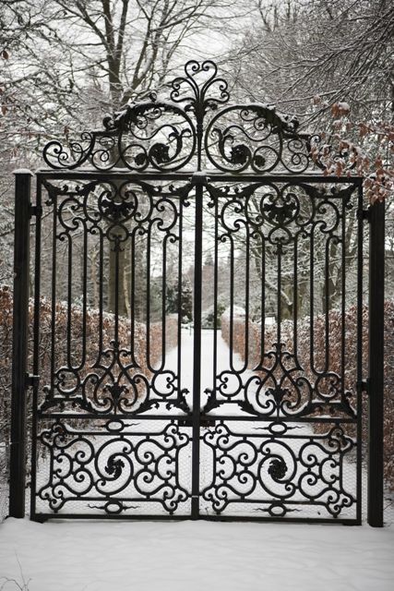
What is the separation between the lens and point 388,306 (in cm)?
570

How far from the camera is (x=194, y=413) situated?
465 centimetres

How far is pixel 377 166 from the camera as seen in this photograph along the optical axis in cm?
375

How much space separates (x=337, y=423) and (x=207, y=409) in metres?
1.10

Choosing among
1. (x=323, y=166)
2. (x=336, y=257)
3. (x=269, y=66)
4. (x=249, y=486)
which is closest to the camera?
(x=323, y=166)

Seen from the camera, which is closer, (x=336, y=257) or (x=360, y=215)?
(x=360, y=215)

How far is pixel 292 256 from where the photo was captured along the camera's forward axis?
43.2 feet

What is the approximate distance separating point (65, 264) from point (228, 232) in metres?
17.6

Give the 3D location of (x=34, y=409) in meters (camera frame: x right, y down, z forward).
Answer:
(-1.38, 0.97, 4.62)

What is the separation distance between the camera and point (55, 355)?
6.25m

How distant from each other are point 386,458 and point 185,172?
346 centimetres

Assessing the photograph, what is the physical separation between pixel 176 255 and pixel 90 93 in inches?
303

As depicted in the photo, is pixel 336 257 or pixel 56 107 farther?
pixel 336 257

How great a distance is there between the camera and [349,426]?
6520 millimetres

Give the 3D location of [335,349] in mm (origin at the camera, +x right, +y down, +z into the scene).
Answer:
(1830, 714, 7180)

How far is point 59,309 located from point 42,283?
13412 millimetres

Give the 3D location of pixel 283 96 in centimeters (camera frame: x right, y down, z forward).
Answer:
(108, -248, 677)

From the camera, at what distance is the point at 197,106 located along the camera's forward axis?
468cm

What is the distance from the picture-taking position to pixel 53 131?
9.67 meters

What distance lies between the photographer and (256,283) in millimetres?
16750

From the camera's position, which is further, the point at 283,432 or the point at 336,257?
the point at 336,257

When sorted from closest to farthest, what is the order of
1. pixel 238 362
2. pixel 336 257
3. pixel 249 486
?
pixel 249 486, pixel 336 257, pixel 238 362

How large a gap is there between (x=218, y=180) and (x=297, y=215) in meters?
0.75
